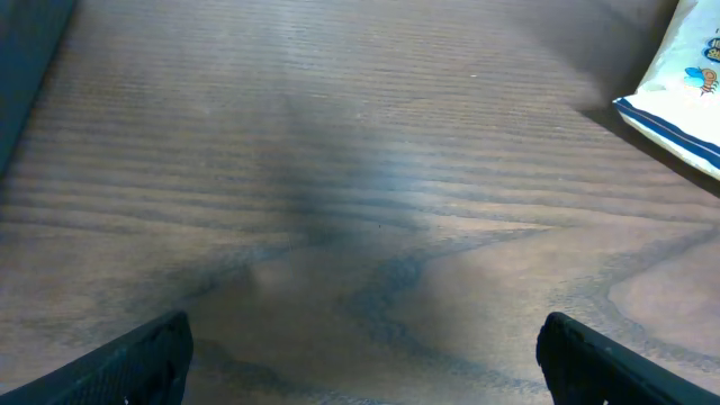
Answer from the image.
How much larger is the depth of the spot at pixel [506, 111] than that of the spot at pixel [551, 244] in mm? 28 mm
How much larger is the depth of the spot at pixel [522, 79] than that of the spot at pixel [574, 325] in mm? 137 mm
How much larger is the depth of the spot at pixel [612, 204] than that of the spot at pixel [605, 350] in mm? 123 mm
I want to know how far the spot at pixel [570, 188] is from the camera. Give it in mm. 194 mm
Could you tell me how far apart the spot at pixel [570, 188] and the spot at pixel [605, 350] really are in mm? 143 mm
